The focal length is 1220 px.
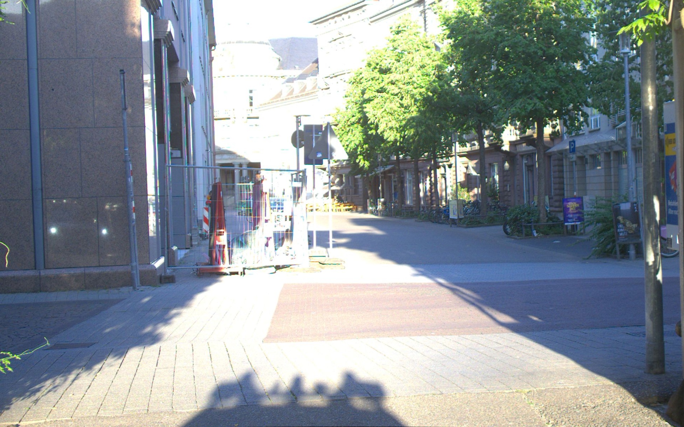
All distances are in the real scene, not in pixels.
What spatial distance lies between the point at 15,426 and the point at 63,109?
13.1 metres

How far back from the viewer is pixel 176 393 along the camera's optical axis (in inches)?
355

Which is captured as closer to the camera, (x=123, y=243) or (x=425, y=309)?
(x=425, y=309)

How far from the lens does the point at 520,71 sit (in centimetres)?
3993

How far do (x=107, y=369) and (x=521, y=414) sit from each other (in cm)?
449

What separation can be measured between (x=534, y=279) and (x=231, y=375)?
37.7ft

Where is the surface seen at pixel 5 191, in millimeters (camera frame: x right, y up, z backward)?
(-5523, 287, -20162)

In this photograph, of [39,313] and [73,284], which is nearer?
[39,313]

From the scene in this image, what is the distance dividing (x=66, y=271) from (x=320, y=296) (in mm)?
4873

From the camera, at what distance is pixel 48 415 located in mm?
8239

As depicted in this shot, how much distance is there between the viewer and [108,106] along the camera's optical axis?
67.2ft

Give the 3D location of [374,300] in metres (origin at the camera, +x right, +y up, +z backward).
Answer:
(0.49, -1.28, -17.21)

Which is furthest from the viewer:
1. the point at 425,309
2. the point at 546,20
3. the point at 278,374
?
the point at 546,20

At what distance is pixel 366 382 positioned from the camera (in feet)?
29.6

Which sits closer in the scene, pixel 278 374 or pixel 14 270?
pixel 278 374

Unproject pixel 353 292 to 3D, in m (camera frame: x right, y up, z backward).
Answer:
(0.20, -1.25, -18.38)

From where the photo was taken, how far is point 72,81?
2040cm

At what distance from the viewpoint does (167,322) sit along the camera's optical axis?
50.2 feet

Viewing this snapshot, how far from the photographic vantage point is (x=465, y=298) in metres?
17.3

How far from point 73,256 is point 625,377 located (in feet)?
43.5

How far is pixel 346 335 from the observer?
12869mm

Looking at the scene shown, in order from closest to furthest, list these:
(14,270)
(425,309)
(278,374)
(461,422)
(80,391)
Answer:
(461,422) < (80,391) < (278,374) < (425,309) < (14,270)

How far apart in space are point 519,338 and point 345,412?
14.8 feet
